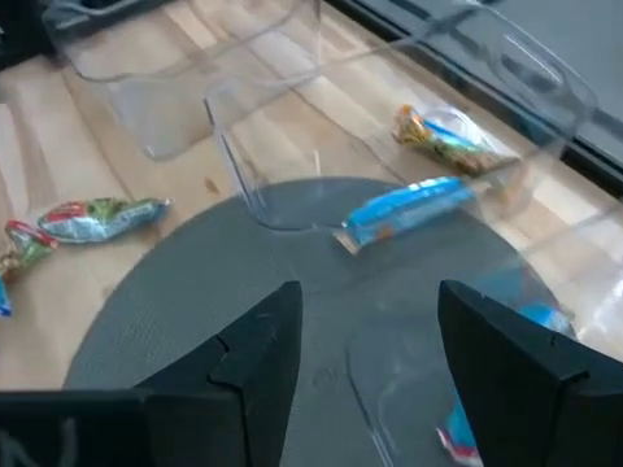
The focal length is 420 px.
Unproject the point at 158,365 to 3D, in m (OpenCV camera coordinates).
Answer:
(-0.112, 0.098, 0.322)

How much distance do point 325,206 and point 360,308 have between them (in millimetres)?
104

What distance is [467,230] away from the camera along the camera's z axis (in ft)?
1.142

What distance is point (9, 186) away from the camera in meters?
0.454

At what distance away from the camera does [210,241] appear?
0.379 meters

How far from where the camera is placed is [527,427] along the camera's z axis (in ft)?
0.213

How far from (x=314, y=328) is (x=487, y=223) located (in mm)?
170

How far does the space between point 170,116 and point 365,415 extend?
1.116ft

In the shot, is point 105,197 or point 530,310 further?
point 105,197

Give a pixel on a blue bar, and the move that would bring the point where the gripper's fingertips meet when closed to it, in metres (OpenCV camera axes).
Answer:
(413,212), offset (0.063, -0.035, 0.223)

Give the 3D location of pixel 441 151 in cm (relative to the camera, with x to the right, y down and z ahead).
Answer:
(11.8, -7.5, 37.6)

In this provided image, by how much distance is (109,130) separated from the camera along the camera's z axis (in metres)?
0.484

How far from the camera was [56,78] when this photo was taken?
0.557 metres

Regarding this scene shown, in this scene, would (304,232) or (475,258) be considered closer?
(475,258)

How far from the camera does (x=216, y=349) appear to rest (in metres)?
0.070

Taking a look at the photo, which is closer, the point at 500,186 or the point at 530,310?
the point at 530,310

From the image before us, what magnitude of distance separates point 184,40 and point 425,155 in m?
0.371

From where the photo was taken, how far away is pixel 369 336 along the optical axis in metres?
0.310
